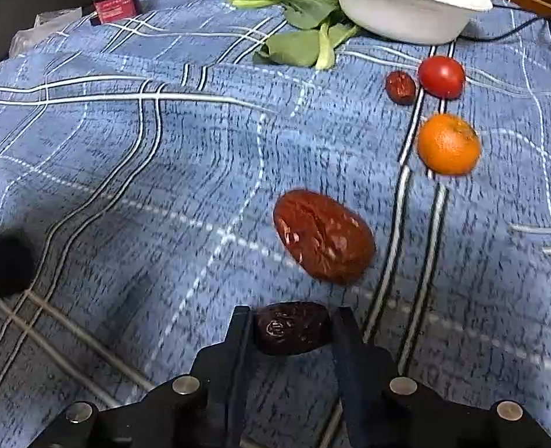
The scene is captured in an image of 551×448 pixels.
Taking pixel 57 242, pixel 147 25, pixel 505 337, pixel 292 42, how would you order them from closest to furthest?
pixel 505 337, pixel 57 242, pixel 292 42, pixel 147 25

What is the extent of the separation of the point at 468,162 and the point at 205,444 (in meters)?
0.157

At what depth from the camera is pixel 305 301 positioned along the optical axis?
13.2 centimetres

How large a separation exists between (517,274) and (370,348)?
59 mm

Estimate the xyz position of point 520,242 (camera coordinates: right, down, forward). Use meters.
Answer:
(0.085, 0.007, 0.103)

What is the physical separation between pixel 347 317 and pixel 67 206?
6.26 inches

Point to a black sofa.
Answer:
(3, 14)

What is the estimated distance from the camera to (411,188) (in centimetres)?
12.7

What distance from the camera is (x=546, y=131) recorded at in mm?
180

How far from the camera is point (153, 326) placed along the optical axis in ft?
0.427

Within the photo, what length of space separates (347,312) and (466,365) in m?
0.050

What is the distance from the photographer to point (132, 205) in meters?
0.171

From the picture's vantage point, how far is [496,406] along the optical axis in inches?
2.47

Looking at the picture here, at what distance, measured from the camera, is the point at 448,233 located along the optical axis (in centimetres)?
11.9

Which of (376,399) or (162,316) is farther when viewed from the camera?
(162,316)

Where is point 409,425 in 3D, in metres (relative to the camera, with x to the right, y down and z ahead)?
(0.028, 0.043, 0.064)

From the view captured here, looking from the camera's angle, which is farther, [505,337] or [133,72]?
[133,72]

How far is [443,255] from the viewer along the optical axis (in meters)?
0.122
